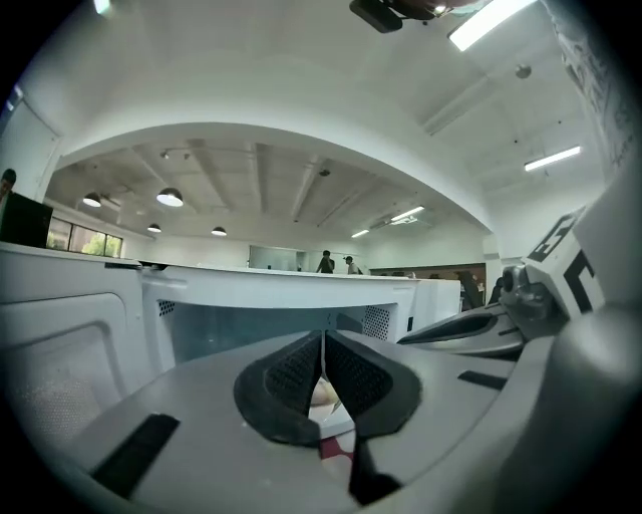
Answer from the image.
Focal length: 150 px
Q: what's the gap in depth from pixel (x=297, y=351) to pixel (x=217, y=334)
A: 8.5in.
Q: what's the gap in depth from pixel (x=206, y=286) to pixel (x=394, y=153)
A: 53.2in.
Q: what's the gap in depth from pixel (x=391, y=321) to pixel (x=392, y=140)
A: 51.0in.
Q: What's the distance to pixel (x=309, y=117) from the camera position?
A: 44.9in.
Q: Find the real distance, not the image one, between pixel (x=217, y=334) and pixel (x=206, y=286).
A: 10.9in.
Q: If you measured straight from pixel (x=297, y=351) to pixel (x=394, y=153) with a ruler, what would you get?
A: 81.2in.
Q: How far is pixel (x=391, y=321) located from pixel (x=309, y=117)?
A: 67.2in.
